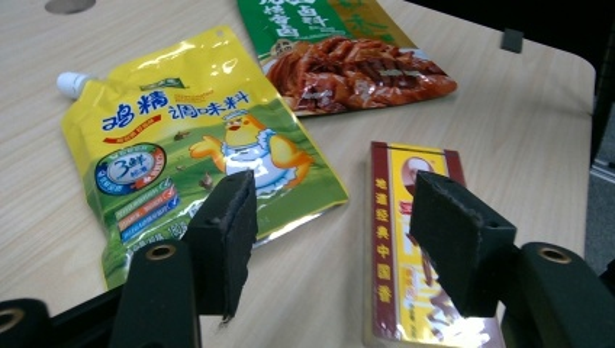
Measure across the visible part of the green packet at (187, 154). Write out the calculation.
Real span ≈ 14.2 cm
Opposite edges: (86, 195), (292, 114)
Span in pixels = √((292 - 86)² + (195 - 114)²) = 221 px
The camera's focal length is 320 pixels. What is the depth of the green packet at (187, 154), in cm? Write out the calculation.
Distance = focal length · real span / span in pixels = 320 · 14.2 / 221 = 20.6 cm
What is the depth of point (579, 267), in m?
0.061
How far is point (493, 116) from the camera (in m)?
0.269
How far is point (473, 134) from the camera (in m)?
0.254
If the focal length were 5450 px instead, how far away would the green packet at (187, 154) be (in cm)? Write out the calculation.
Distance = focal length · real span / span in pixels = 5450 · 14.2 / 221 = 350.2 cm
